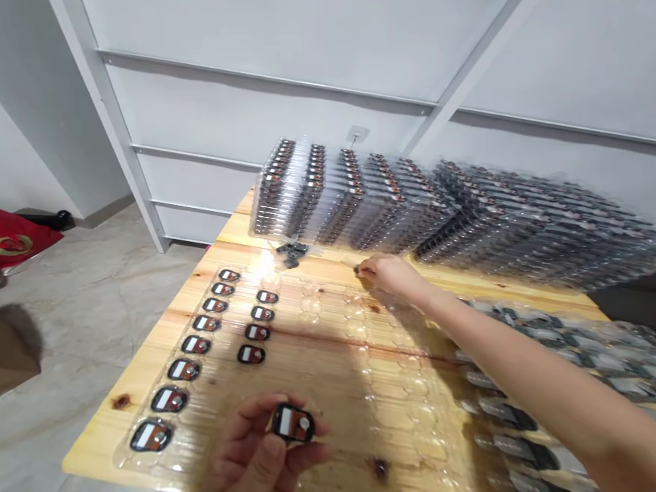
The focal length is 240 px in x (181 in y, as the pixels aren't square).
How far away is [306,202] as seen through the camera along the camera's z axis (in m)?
0.424

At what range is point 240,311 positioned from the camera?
33.8cm

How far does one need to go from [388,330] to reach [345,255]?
19.5 centimetres

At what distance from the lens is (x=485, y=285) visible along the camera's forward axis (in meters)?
0.568

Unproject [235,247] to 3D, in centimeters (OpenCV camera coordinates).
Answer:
(-18.0, 0.5, 44.1)

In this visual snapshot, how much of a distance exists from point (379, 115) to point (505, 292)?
0.633 m

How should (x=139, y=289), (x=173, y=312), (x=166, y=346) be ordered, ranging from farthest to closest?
(x=139, y=289) → (x=173, y=312) → (x=166, y=346)

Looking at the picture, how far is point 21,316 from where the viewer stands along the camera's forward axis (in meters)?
0.784

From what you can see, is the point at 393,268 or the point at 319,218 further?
the point at 319,218

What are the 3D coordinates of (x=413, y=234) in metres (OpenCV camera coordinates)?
(0.153, -0.030, 0.494)

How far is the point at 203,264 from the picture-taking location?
0.388m

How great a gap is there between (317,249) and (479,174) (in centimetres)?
41.5

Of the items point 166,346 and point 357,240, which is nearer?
point 166,346

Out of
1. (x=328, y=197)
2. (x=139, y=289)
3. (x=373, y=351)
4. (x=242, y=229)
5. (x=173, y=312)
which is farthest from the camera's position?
(x=139, y=289)

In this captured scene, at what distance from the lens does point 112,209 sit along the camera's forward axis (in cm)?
122.0

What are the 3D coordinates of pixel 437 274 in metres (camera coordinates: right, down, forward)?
(0.217, 0.077, 0.563)

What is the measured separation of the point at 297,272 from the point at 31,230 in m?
1.504

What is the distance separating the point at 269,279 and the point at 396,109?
669mm

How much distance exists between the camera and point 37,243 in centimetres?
95.9

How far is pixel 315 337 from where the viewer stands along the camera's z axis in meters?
0.353

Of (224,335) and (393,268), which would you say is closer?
(224,335)

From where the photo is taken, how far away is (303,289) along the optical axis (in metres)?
0.413

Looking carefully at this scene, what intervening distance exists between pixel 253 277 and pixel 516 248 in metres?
0.473
